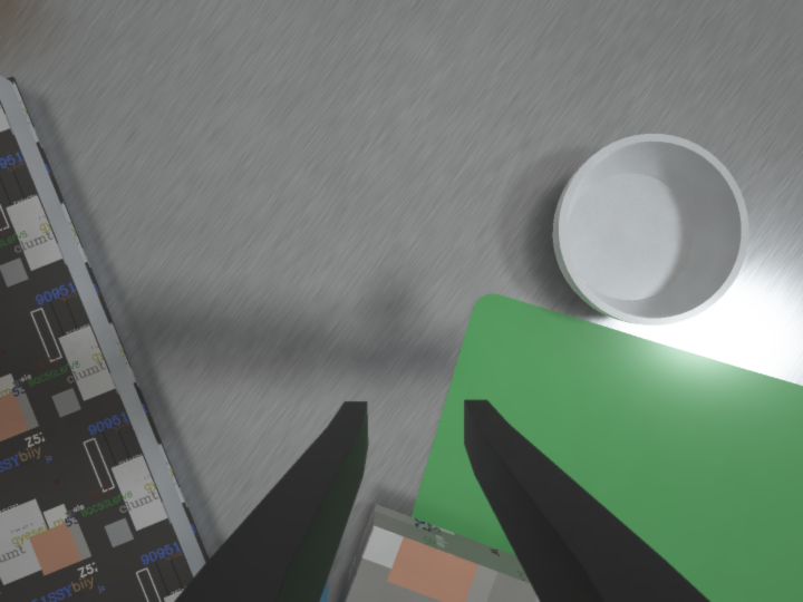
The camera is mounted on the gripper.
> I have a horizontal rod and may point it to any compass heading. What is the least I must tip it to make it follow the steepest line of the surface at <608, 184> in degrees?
1
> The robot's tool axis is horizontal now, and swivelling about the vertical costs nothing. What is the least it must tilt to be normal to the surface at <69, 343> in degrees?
90
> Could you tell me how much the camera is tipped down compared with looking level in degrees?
89
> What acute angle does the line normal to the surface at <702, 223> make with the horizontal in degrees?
41
